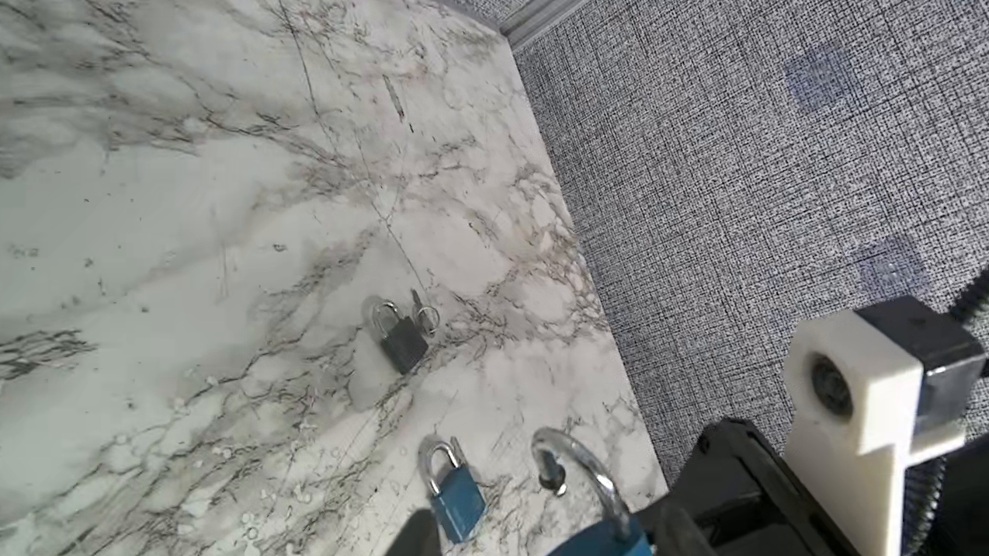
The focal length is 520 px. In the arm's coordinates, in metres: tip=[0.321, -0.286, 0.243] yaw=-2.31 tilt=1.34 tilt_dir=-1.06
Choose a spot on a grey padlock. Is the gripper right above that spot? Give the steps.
Grey padlock: pixel (400, 340)
Going straight down, the gripper lands at: (541, 540)
Error right in the image: about 0.126 m (as if seen from straight overhead; perspective puts the point's pixel left of the landing spot)
Error up in the image: about 0.175 m
Image right, in the arm's axes = (cos(yaw), sin(yaw)) = (cos(-2.31), sin(-2.31)) = (-0.674, -0.739)
Image up, in the arm's axes = (-sin(yaw), cos(yaw)) = (0.739, -0.674)
Move = error right * image right + error up * image up = 0.126 * (-0.674, -0.739) + 0.175 * (0.739, -0.674) = (0.044, -0.211) m
Goal = tip + move = (0.321, -0.286) + (0.044, -0.211) = (0.365, -0.497) m
Length of the move = sqrt(0.044^2 + (-0.211)^2) = 0.216 m
Lined up (within 0.02 m)? 0.216 >= 0.02, so no
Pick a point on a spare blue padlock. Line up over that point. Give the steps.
Spare blue padlock: pixel (456, 499)
Going straight down, the gripper lands at: (541, 540)
Error right in the image: about 0.197 m (as if seen from straight overhead; perspective puts the point's pixel left of the landing spot)
Error up in the image: about 0.087 m
Image right, in the arm's axes = (cos(yaw), sin(yaw)) = (cos(-2.31), sin(-2.31)) = (-0.674, -0.739)
Image up, in the arm's axes = (-sin(yaw), cos(yaw)) = (0.739, -0.674)
Move = error right * image right + error up * image up = 0.197 * (-0.674, -0.739) + 0.087 * (0.739, -0.674) = (-0.068, -0.204) m
Goal = tip + move = (0.321, -0.286) + (-0.068, -0.204) = (0.253, -0.490) m
Length of the move = sqrt((-0.068)^2 + (-0.204)^2) = 0.215 m
Already lined up (within 0.02 m)? 0.215 >= 0.02, so no
